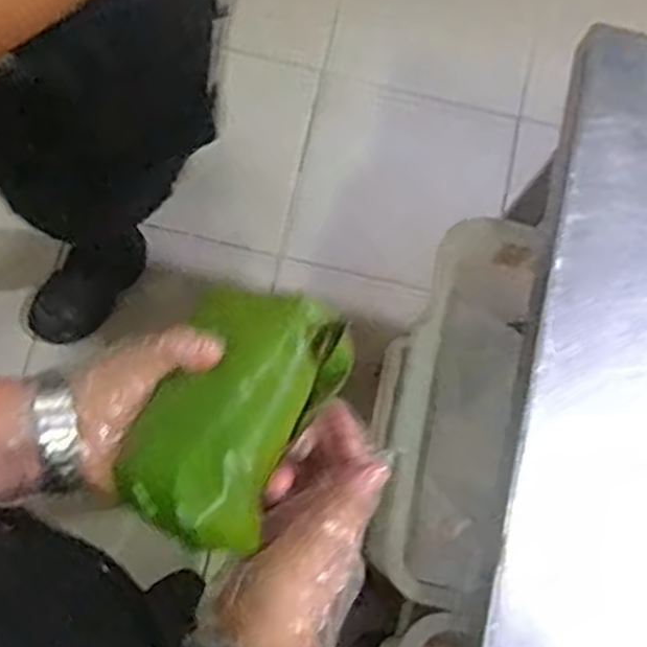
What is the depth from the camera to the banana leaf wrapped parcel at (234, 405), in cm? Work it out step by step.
Opposite edges: (306, 295), (177, 541)
Actual size parallel to the image plane ≈ 15.0 cm
Size in the image = √((306 - 177)² + (541 - 295)²) = 278 px
Focal length ≈ 790 px
Depth = focal length · actual size / size in the image = 790 · 15.0 / 278 = 42.6 cm
